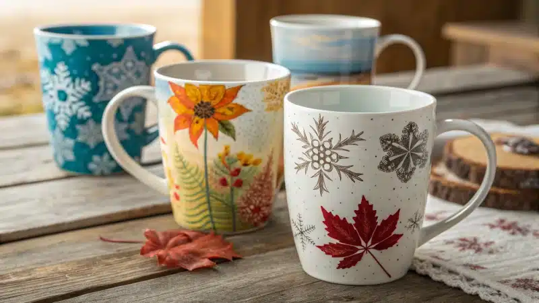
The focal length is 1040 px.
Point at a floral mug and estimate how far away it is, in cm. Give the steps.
Pixel: (213, 141)
Edge pixels: (203, 60), (225, 232)
Size in the image = sqrt((225 - 203)^2 + (232 - 60)^2) = 173 px
Real size ≈ 11.0 cm
Distance from the camera = focal length * real size / size in the image = 1040 * 11.0 / 173 = 66.1 cm
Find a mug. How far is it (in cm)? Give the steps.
Pixel: (365, 178)
Edge pixels: (353, 283), (375, 87)
Size in the image = sqrt((375 - 353)^2 + (283 - 87)^2) = 197 px
Real size ≈ 11.3 cm
Distance from the camera = focal length * real size / size in the image = 1040 * 11.3 / 197 = 59.7 cm
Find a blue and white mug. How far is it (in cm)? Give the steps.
Pixel: (93, 87)
Edge pixels: (83, 173), (104, 25)
Size in the image = sqrt((104 - 83)^2 + (173 - 25)^2) = 149 px
Real size ≈ 11.1 cm
Distance from the camera = focal length * real size / size in the image = 1040 * 11.1 / 149 = 77.5 cm
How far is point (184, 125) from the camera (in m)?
0.649
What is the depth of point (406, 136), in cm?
58.4
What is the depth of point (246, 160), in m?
0.659
